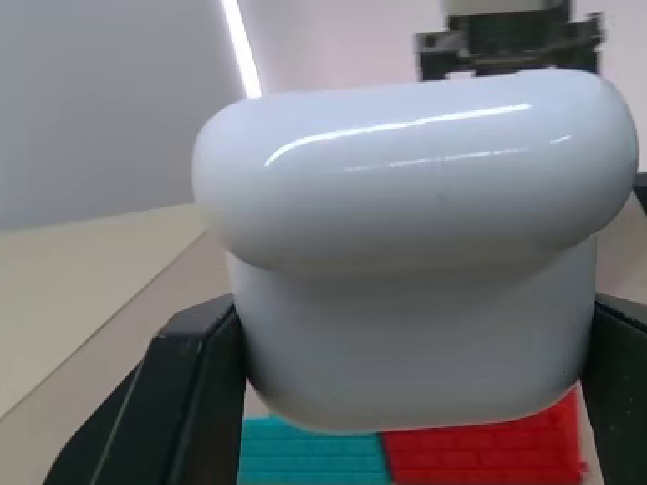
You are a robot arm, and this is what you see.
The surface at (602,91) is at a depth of 74 mm.
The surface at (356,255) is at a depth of 76 mm.
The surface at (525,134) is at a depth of 71 mm.
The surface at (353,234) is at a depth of 74 mm.
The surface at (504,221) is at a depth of 72 mm.
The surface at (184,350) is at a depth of 78 mm.
